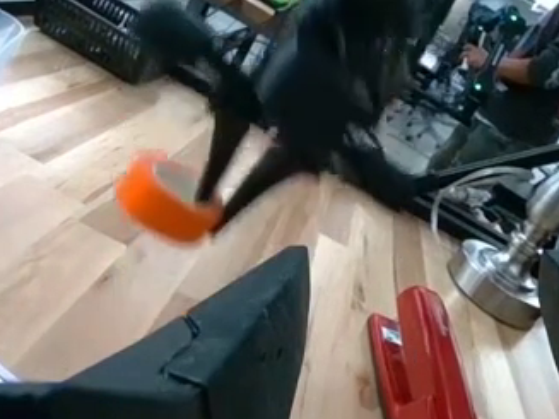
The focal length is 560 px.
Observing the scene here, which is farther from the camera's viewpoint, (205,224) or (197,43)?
(205,224)

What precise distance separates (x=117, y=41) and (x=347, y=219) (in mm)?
330

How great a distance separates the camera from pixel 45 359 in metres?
0.311

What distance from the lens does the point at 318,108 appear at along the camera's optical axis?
28.4 cm

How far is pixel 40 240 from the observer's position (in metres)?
0.386

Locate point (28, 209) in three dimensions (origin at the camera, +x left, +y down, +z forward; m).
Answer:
(0.167, -0.001, 0.407)

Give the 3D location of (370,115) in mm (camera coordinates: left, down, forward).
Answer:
(-48, -50, 290)

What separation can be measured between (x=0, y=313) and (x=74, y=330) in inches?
1.46

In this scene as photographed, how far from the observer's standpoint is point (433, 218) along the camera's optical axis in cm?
75.9

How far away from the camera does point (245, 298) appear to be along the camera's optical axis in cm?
8.3

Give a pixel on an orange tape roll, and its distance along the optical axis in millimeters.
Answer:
(168,199), 325 millimeters

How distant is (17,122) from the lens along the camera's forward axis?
493mm

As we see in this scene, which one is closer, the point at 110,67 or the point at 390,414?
the point at 390,414

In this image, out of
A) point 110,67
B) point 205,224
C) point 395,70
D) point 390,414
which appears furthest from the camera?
point 110,67

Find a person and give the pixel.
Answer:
(553, 45)

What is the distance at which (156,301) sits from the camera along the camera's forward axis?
38.6 cm

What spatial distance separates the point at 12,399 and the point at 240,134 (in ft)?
0.981

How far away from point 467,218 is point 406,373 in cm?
45.0

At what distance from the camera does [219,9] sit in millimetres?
1705
